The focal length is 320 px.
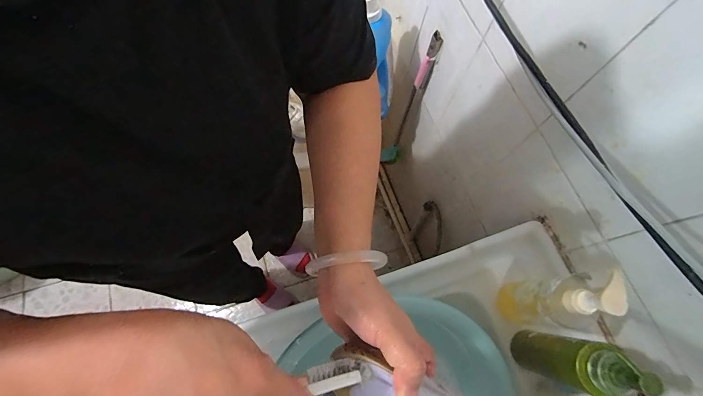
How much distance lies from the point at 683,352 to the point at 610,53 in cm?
38.5

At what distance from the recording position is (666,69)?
0.34m

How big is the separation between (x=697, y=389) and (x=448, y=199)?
59.3cm

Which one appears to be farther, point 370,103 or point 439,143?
point 439,143

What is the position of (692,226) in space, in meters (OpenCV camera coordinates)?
(0.380, 0.032, 0.355)

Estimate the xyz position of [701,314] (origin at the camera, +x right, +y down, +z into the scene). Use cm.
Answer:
(41.2, 13.6, 37.5)

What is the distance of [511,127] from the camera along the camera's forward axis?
596 millimetres

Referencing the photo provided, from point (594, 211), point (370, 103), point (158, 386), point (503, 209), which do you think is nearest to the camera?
point (158, 386)

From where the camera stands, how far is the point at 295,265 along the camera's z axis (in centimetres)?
124.9

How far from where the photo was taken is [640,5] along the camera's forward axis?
350 millimetres

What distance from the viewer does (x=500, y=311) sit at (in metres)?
0.56

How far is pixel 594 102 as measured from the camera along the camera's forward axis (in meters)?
0.43

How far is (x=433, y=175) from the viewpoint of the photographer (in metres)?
0.97

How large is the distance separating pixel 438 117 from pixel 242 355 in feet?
2.61

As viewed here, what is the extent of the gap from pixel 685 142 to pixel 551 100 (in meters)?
0.14

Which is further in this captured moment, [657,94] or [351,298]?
[657,94]

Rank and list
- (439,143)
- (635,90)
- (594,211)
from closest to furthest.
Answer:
(635,90) < (594,211) < (439,143)

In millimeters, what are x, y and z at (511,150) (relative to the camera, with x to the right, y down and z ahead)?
(309, -92, 614)

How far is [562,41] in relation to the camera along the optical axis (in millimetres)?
445

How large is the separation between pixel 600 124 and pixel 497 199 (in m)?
0.28

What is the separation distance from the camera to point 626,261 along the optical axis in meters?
0.44

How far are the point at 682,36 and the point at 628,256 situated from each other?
27.5cm

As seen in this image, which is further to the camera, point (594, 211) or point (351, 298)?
point (594, 211)
